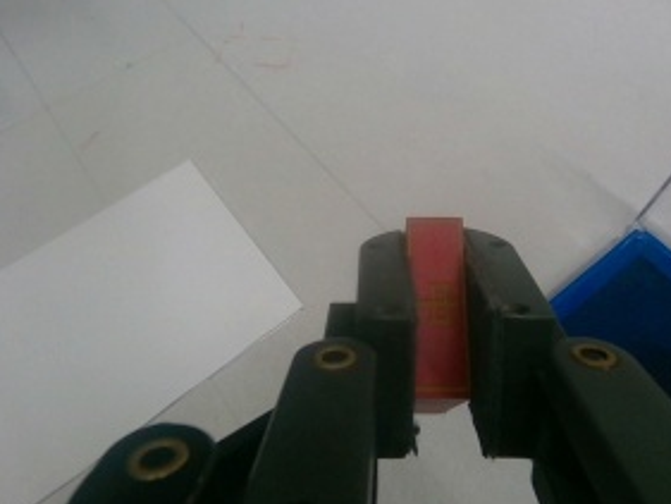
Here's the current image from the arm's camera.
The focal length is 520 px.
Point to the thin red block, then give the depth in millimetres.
(x=438, y=306), 93 millimeters
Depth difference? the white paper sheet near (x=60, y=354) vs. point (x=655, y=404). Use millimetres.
160 millimeters.
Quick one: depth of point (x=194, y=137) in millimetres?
270 millimeters.
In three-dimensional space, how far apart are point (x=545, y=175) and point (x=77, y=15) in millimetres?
302 millimeters.
